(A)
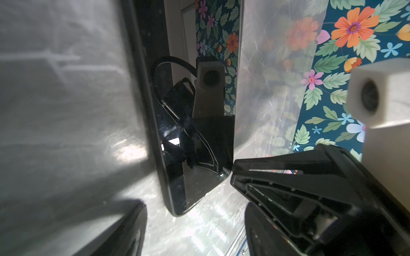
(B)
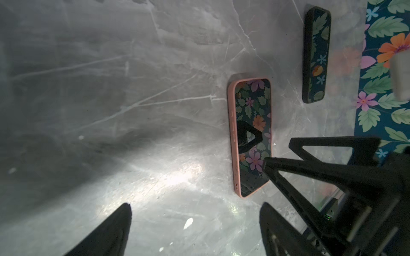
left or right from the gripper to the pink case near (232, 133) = right
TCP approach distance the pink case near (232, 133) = 9.8 cm
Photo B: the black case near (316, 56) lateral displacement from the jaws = 21.7 cm right
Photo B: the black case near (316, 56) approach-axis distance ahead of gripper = 21.8 cm
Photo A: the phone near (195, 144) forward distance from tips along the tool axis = 3.1 cm
